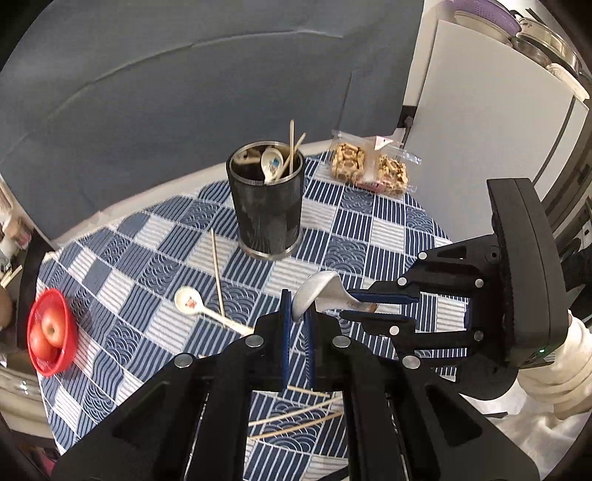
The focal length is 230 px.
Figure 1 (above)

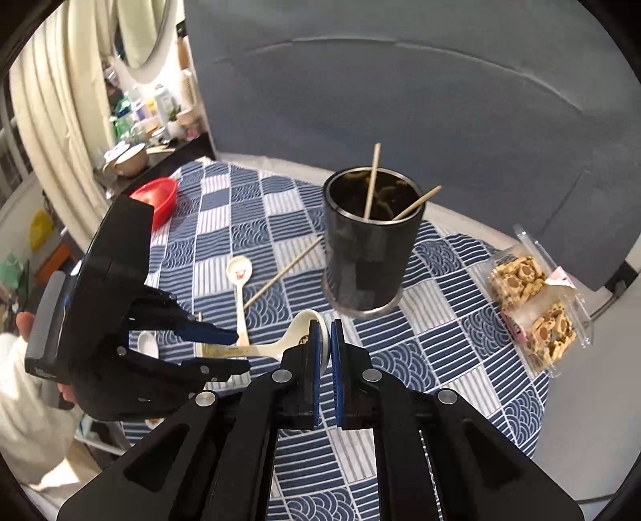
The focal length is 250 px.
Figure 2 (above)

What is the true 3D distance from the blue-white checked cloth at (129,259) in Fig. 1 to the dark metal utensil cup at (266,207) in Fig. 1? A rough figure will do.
Approx. 12 inches.
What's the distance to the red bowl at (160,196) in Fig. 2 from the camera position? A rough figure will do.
Approx. 17 inches.
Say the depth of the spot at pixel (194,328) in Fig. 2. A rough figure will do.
Approx. 7 inches.
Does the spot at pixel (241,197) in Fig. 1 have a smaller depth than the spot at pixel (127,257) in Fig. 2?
No.
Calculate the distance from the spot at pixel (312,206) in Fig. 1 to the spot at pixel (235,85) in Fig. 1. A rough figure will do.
Approx. 12 inches.
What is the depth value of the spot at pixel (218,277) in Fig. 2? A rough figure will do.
Approx. 15 inches.
